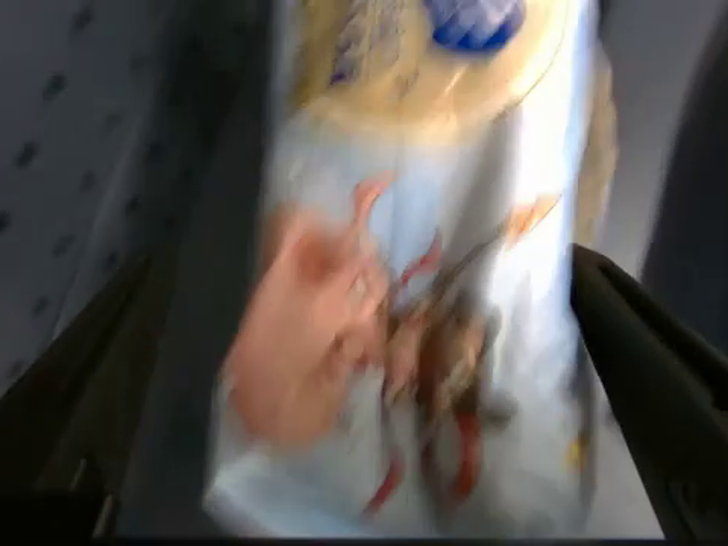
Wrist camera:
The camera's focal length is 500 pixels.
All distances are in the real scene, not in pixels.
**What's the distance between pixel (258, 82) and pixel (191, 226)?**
Somewhere around 8.0 cm.

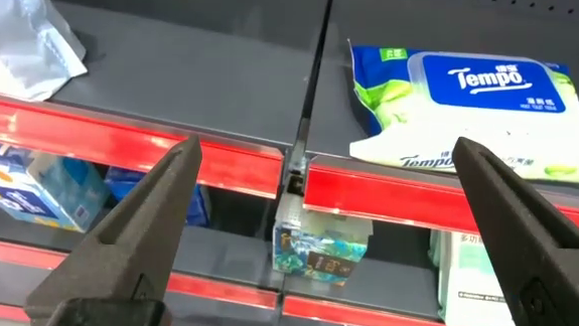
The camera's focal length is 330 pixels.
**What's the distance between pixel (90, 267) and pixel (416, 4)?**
Somewhere around 45.7 cm.

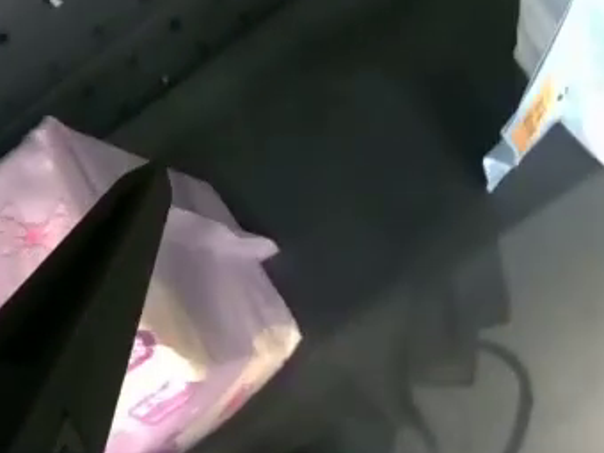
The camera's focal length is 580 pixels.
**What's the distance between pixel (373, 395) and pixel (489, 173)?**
Somewhere around 10.4 cm.

